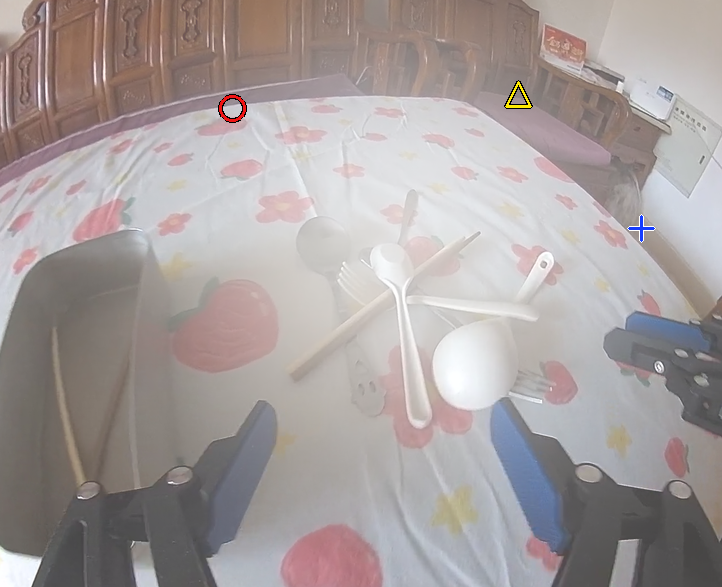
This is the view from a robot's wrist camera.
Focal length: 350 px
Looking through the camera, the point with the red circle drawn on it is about 51cm away.
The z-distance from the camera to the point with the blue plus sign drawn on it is 134cm.
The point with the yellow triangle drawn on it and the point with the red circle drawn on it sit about 128cm from each other.
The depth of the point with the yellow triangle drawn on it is 124cm.
